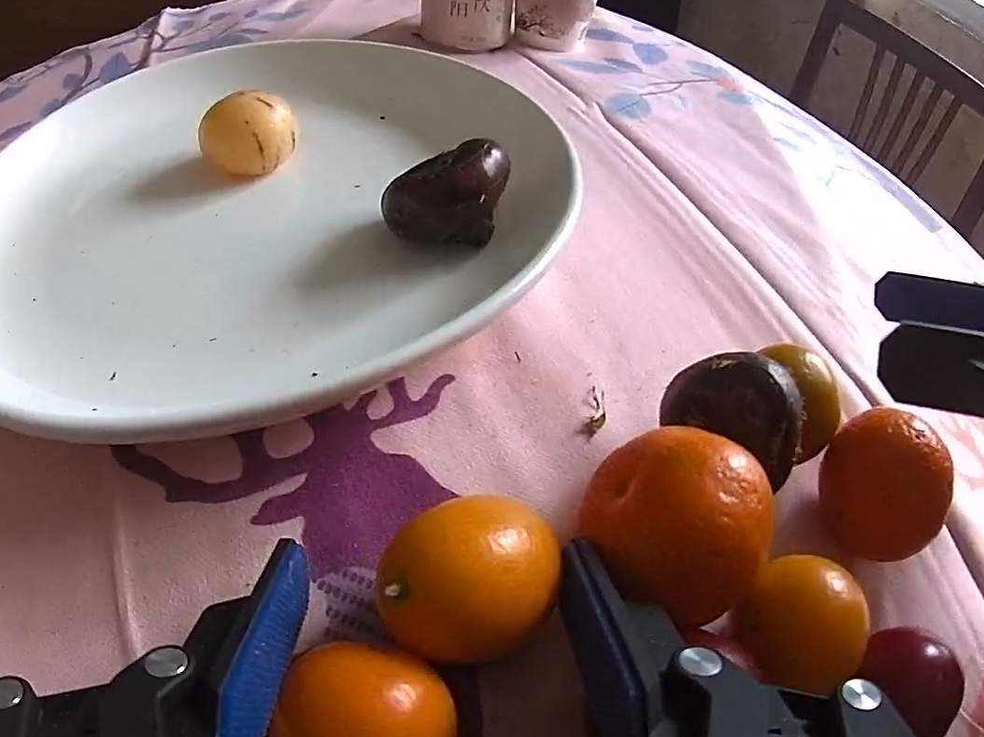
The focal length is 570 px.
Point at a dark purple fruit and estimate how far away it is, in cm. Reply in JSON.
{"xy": [445, 192], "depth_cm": 16.3}
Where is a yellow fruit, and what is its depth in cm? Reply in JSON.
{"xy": [246, 132], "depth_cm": 19.8}
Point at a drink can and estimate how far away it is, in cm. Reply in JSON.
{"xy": [467, 1], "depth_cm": 30.7}
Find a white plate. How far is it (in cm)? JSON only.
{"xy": [86, 358], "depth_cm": 15.4}
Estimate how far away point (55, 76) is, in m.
0.312
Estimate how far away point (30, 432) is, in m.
0.110
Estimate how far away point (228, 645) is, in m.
0.080
